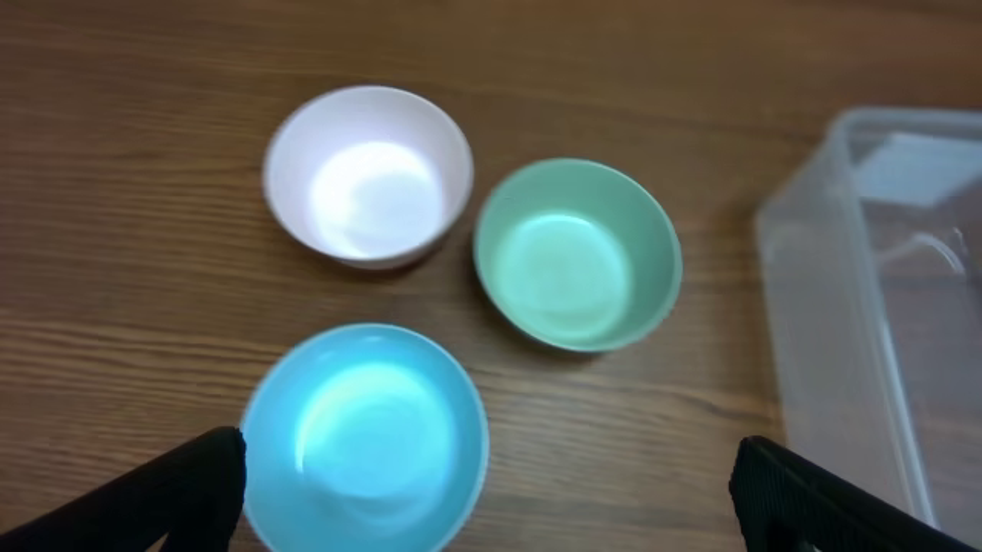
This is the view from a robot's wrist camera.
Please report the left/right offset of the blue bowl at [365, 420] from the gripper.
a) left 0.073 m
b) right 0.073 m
a)
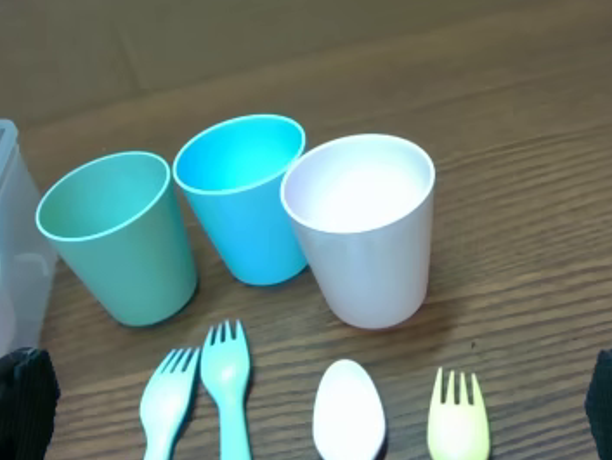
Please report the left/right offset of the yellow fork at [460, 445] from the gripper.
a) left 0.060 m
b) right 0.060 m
b)
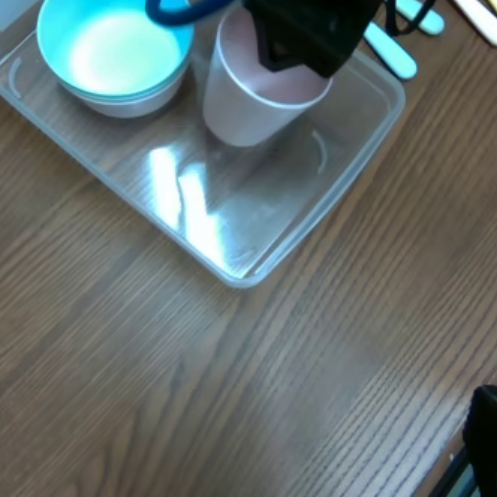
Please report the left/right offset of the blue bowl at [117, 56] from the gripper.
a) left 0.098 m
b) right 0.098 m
a)
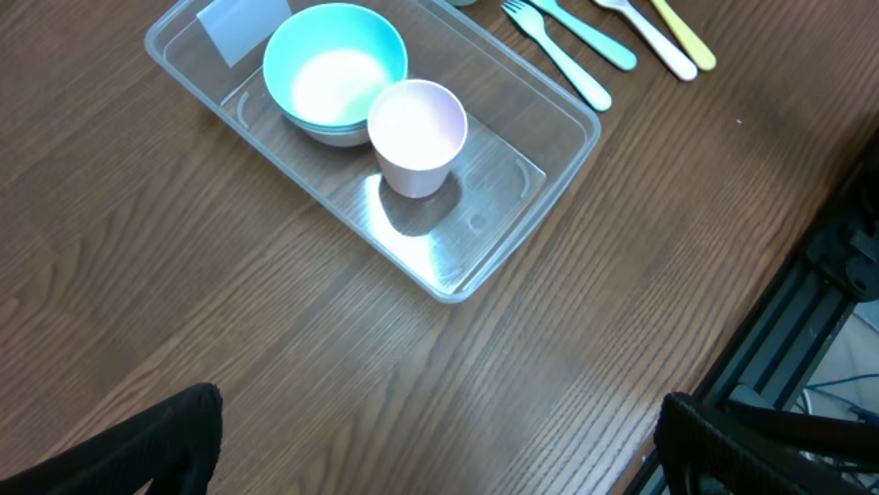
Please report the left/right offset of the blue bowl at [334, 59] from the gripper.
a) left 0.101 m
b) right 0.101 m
a)
